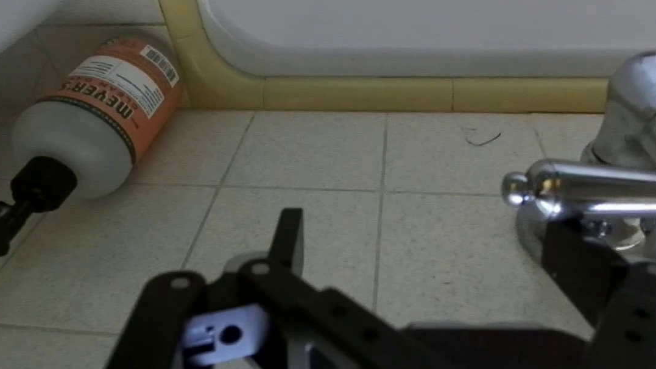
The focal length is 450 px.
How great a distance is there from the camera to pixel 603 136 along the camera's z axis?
0.659 feet

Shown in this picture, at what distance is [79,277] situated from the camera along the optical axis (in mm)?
257

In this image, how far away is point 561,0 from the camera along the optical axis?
0.310 metres

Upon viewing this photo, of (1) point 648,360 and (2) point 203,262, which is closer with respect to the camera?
(1) point 648,360

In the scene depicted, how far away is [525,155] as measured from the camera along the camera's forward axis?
0.995ft

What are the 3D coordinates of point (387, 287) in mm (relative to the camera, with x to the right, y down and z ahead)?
(31, 54, 235)

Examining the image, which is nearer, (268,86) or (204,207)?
(204,207)

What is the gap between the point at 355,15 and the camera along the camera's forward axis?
1.101 feet

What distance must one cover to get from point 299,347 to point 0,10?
265 millimetres

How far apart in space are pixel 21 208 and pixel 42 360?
0.255 ft

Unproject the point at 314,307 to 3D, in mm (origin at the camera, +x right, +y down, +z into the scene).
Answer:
(-3, 25, 92)

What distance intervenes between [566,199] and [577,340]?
54mm

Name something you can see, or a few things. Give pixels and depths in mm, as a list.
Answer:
- orange-labelled soap bottle (110, 99): 277 mm

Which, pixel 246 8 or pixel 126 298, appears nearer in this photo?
pixel 126 298

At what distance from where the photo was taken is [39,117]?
0.258 metres

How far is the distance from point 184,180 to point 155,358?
0.782 feet

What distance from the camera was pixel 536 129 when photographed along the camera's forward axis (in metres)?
0.324

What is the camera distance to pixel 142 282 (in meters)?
0.250
